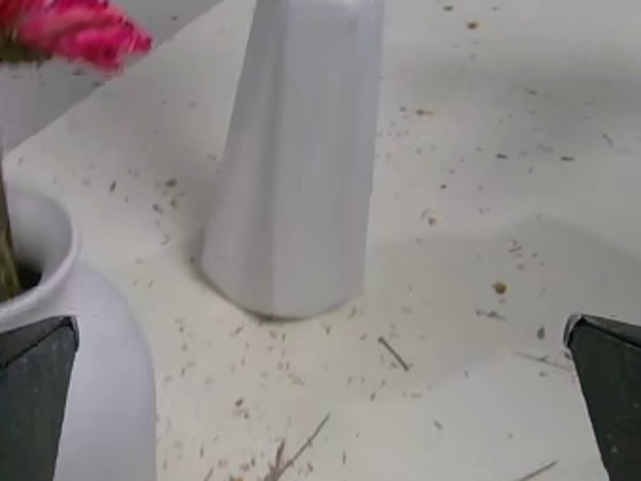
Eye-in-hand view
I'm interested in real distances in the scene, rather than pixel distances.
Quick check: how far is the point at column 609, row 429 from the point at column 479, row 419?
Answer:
roughly 214 millimeters
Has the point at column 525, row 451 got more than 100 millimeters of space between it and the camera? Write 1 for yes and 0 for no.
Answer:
1
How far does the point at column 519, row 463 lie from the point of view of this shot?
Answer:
roughly 289 millimeters
